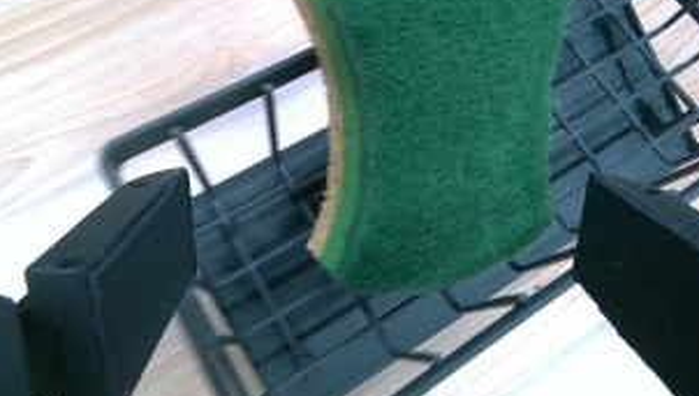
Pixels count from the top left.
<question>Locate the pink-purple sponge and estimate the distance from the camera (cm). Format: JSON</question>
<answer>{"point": null, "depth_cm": null}</answer>
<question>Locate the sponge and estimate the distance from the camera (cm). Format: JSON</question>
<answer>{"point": [440, 105], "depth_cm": 13.0}</answer>
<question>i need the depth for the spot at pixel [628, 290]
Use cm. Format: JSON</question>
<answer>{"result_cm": 8.6}</answer>
